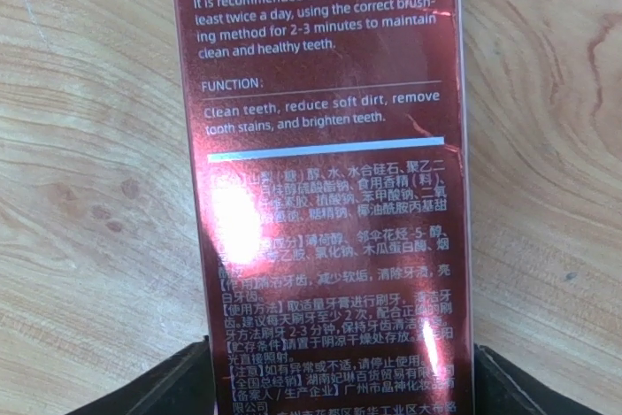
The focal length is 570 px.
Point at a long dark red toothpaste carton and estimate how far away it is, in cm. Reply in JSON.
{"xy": [323, 53], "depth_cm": 11.0}
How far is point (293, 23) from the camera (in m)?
0.109
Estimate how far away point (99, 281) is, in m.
0.160
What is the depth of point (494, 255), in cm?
15.6
